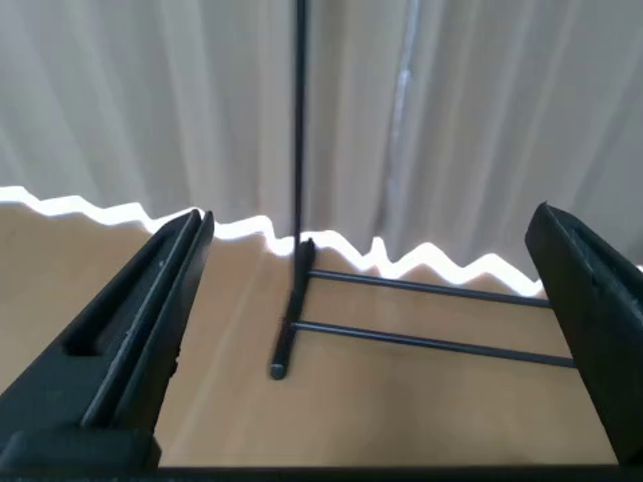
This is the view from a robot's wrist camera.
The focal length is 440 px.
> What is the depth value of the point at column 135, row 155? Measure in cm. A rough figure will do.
It's about 105 centimetres away.
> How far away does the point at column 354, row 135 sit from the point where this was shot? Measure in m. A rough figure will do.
Around 0.94 metres.
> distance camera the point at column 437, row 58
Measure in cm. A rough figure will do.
Roughly 78 centimetres.
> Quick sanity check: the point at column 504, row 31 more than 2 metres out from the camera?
no
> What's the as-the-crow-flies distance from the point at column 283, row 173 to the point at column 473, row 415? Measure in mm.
Estimated: 644 millimetres.
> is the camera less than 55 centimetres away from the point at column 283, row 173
no
